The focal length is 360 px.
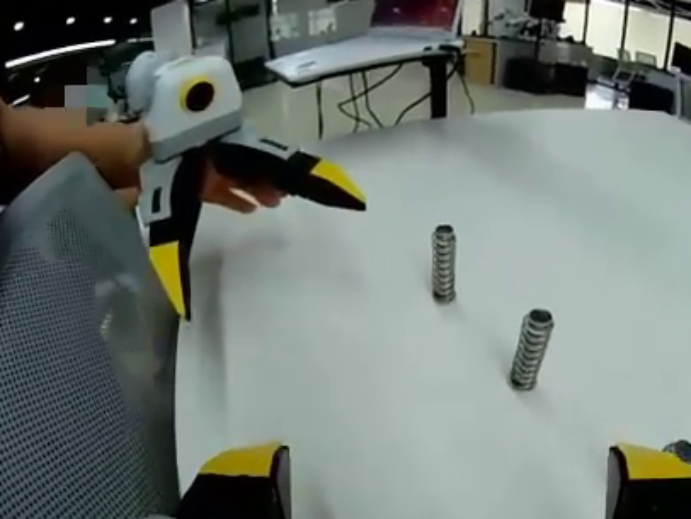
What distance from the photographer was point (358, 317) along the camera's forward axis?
0.253m

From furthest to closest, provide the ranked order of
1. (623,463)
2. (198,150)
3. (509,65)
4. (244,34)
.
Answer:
(244,34), (509,65), (198,150), (623,463)

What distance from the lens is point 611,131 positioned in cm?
53.7

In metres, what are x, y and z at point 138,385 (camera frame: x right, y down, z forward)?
(-0.174, 0.092, 0.247)

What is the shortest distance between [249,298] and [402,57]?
381mm

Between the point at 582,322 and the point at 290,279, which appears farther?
the point at 290,279

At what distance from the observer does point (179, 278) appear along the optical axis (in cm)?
20.0

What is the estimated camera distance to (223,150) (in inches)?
10.63

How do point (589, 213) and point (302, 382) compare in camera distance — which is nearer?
point (302, 382)

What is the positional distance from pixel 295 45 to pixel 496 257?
5501 millimetres

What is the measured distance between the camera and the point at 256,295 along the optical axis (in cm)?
29.7

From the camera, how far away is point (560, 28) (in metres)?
3.674

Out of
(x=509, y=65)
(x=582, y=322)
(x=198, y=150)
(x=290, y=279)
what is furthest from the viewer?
(x=509, y=65)

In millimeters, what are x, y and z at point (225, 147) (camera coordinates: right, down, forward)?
(-98, -88, 268)

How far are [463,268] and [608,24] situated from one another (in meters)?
5.811

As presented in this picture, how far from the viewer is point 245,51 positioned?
182.85 inches

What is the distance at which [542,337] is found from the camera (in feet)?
0.506

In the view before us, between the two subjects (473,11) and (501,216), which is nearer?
(501,216)

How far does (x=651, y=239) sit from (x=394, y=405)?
30.1 cm

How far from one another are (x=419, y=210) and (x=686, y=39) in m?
5.498

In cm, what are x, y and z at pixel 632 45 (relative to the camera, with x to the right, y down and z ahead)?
(369.3, -326.7, 324.3)

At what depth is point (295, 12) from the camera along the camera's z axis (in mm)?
4429

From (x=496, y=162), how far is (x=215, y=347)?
0.399m
